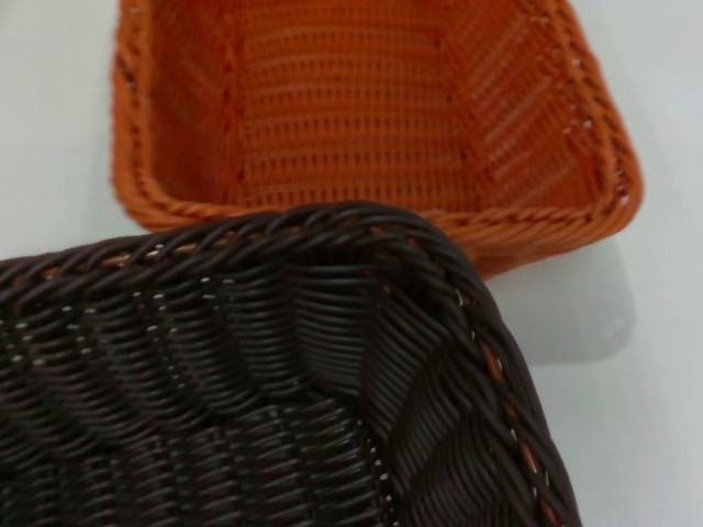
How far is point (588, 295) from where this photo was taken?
0.337 metres

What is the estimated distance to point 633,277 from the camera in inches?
13.62

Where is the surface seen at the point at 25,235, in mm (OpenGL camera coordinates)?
(-162, 14, -326)

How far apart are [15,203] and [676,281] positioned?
33.8 cm

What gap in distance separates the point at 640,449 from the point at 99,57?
1.167 ft

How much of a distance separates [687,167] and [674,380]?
14.1 cm

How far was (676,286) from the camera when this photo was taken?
34.7 centimetres

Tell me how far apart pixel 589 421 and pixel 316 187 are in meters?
0.176

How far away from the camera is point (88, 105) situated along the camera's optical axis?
37.2 cm

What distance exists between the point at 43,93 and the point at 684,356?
0.364 m

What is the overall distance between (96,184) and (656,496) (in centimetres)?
30.2

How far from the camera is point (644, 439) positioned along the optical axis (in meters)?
0.300

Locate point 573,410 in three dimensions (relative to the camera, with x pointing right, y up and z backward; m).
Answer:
(0.098, -0.066, -0.304)

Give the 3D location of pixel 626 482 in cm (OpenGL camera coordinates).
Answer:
(11.5, -9.4, -28.8)

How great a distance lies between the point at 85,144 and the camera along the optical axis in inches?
14.08

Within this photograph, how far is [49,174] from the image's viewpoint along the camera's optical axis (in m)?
0.346

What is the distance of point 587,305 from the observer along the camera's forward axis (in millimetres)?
334

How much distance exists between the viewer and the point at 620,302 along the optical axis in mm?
337
